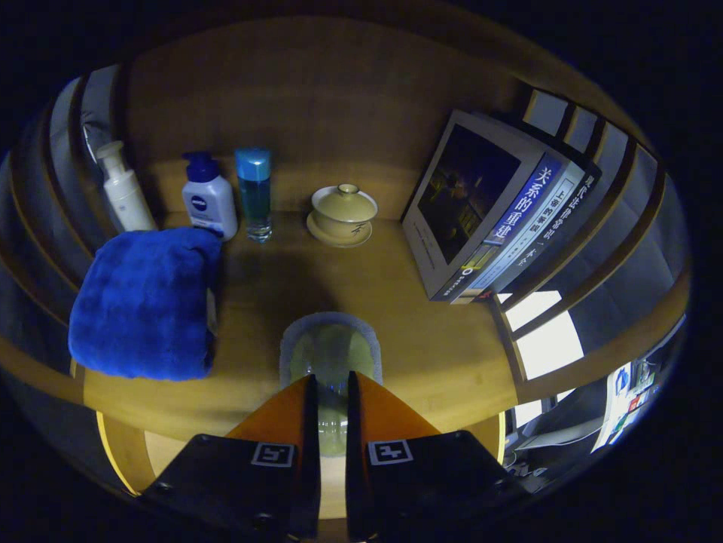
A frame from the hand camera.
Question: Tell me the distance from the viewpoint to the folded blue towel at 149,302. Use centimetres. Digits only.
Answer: 15.2

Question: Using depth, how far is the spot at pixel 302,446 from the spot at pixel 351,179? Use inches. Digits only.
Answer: 13.5

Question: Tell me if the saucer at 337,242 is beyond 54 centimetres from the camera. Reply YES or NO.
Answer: NO

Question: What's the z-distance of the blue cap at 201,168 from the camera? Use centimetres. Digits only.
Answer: 19.3

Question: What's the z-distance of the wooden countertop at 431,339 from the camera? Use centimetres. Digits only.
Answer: 27.4

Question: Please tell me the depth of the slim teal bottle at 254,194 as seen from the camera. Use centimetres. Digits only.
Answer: 23.7

